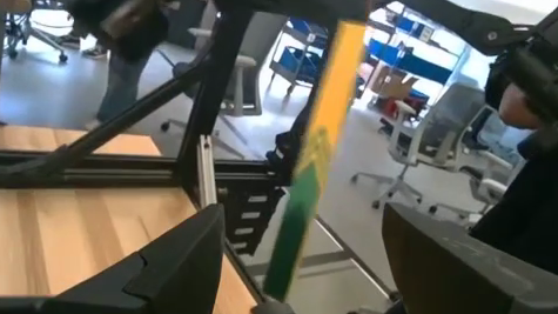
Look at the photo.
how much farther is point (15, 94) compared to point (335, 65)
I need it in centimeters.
225.7 centimeters
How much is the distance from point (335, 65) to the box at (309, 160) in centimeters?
3.4 centimeters
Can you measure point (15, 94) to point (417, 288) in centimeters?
290.5 centimeters
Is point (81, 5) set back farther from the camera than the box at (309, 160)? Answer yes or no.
Yes
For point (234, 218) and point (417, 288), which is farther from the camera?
Point (234, 218)
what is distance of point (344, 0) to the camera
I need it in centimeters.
15.9 centimeters
